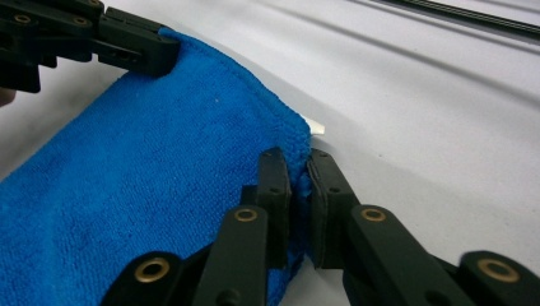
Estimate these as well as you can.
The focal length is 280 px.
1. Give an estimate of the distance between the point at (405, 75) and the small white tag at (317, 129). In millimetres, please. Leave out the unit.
44
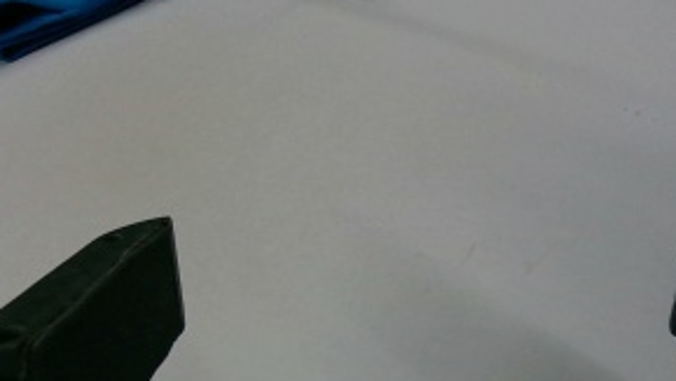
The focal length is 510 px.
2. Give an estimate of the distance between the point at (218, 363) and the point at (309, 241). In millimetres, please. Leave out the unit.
49
